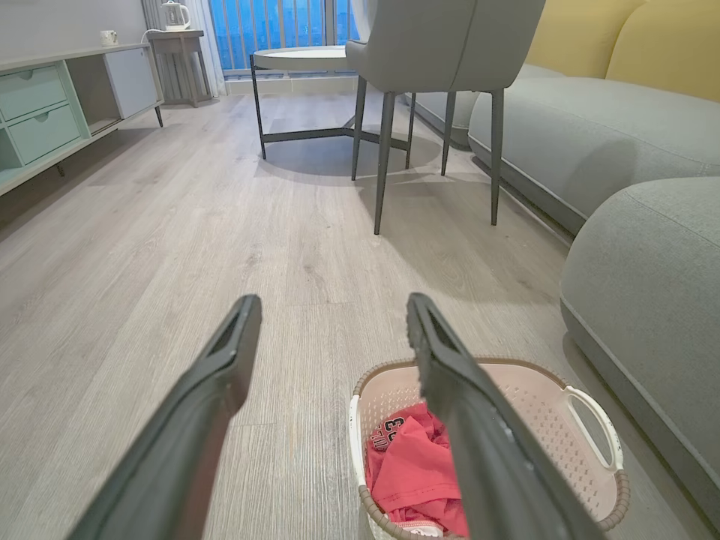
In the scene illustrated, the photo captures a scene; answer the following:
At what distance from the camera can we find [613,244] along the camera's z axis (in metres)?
0.588

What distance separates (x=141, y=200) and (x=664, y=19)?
2.220 m

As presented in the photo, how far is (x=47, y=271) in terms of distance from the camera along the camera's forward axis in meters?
0.994

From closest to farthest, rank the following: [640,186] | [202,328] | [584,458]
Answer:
[584,458], [640,186], [202,328]

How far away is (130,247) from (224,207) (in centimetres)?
34.8

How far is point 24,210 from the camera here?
4.317 feet

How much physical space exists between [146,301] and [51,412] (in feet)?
1.040

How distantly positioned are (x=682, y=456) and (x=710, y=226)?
30.1 cm

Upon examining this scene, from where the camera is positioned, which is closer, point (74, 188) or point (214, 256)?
point (214, 256)

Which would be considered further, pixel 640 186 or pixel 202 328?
pixel 202 328

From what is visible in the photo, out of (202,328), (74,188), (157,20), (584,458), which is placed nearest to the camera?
(584,458)

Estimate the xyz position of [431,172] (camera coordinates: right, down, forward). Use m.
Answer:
(0.309, -0.428, 1.592)

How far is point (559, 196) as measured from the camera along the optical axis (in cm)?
110.1

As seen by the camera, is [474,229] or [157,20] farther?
[157,20]

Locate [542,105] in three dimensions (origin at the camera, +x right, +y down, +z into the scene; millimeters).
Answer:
(606, -549, 1211)

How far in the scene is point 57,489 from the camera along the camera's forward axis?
0.526 metres

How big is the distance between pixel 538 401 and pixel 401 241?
66.4 centimetres

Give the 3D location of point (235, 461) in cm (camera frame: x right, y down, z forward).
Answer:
(-19.3, 29.8, 56.6)

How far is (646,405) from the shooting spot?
0.527 metres

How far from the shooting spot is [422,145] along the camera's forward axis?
1891mm

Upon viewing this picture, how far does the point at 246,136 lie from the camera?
2.097m

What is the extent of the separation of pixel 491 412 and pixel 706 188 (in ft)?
2.351

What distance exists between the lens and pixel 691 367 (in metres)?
0.460
